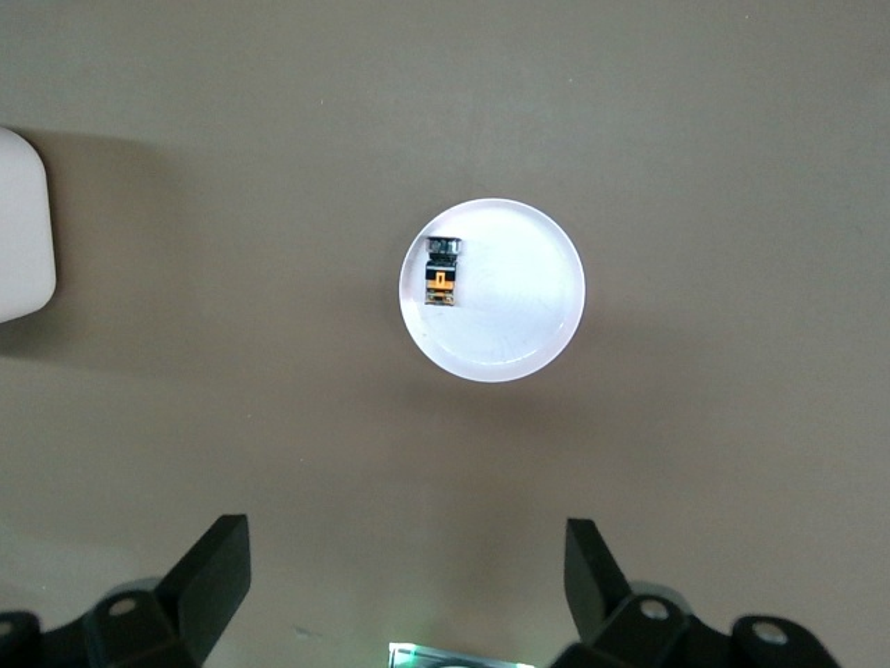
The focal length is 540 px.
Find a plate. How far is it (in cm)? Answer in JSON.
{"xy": [515, 316], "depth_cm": 55.1}
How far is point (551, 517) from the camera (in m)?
0.606
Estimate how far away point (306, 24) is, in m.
0.511
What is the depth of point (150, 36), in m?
0.529
